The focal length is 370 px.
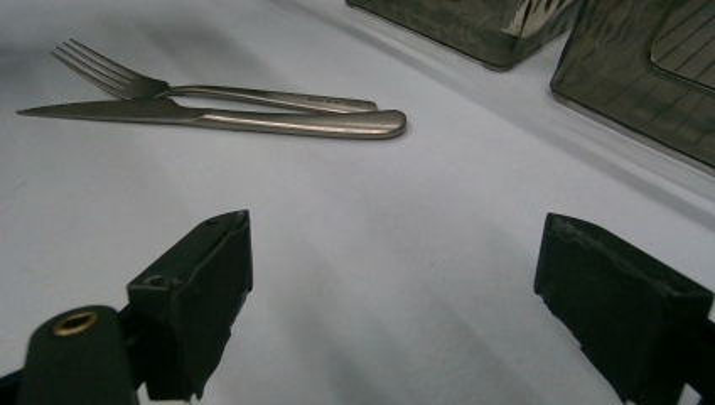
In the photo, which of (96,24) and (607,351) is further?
(96,24)

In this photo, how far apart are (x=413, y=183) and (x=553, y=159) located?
0.065m

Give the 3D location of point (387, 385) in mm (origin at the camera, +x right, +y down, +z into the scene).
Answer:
(9, 56, 112)

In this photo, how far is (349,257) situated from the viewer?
0.465ft

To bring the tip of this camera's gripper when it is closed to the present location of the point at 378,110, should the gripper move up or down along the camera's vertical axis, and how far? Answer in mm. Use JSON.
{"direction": "up", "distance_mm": 54}

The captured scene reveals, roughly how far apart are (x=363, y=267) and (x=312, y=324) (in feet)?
0.091

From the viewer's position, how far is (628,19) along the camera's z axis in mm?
150

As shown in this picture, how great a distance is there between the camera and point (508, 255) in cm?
13.7

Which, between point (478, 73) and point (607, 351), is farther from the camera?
point (478, 73)

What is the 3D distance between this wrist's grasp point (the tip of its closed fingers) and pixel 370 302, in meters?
0.034

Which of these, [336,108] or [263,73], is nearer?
[336,108]

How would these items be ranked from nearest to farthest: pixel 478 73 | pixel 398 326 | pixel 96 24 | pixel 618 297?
pixel 618 297 → pixel 398 326 → pixel 478 73 → pixel 96 24

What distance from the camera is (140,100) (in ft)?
0.708

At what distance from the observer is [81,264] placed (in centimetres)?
14.9

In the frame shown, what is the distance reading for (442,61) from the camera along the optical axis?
22.4cm

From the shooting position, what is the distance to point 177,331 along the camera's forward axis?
61 mm

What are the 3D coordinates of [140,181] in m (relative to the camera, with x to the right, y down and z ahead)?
(-0.105, -0.010, 0.177)

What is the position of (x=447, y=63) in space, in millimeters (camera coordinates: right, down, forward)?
(55, -84, 222)

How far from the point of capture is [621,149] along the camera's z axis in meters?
0.168

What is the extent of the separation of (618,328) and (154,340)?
0.260 ft

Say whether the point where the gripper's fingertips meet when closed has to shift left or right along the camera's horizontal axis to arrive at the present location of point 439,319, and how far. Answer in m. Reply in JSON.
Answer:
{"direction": "right", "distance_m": 0.019}

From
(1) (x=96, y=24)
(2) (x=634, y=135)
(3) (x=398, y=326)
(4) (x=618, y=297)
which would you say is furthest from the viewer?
(1) (x=96, y=24)

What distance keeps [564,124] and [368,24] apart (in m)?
0.152

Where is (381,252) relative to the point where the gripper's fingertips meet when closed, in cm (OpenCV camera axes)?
(0.1, 1.3, 3.0)

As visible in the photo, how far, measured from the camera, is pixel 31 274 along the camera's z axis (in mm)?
147

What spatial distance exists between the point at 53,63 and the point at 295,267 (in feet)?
0.844

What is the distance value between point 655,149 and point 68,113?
31.0 cm
